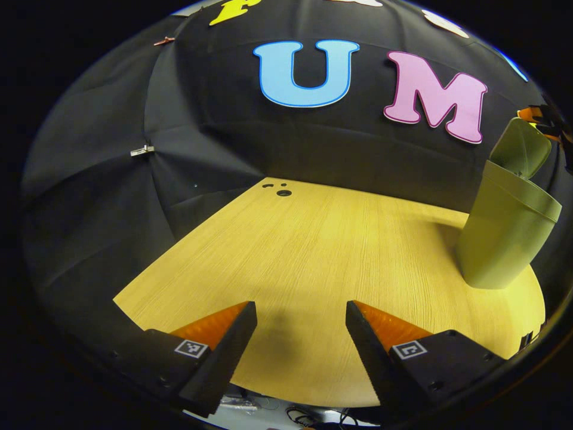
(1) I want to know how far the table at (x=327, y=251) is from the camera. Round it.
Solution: Roughly 40 cm.
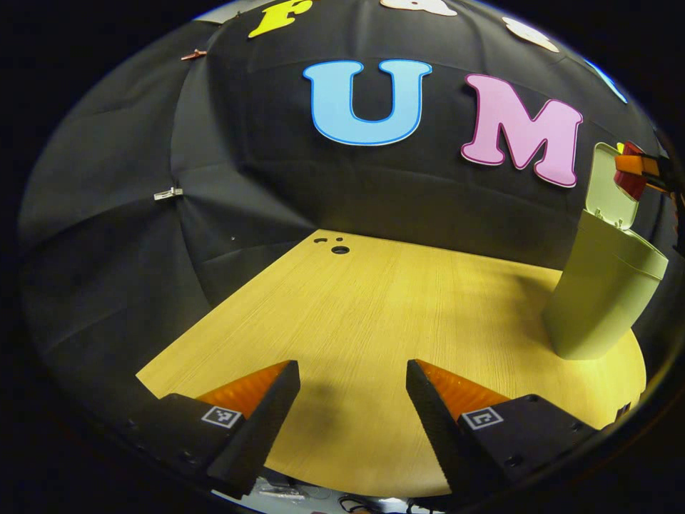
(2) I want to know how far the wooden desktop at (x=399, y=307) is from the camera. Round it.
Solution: Roughly 43 cm.
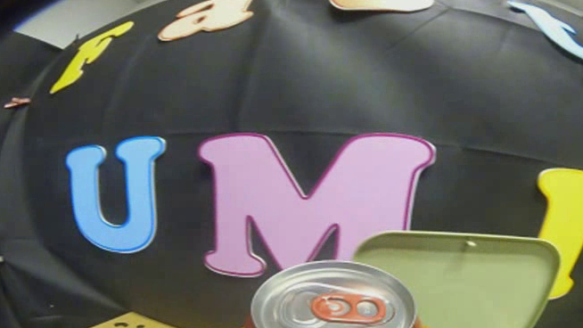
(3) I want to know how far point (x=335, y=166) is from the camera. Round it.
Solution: Roughly 39 cm.
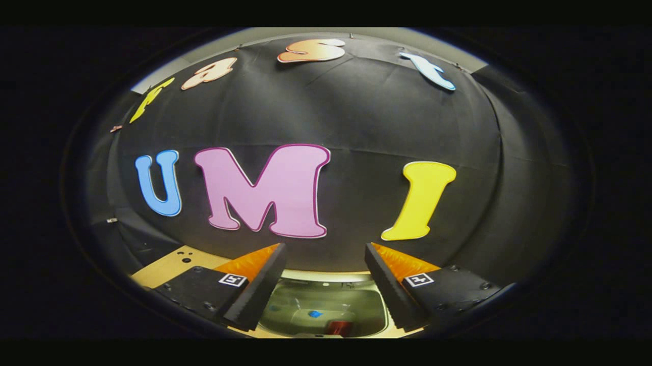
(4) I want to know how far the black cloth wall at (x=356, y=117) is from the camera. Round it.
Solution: Roughly 31 cm.
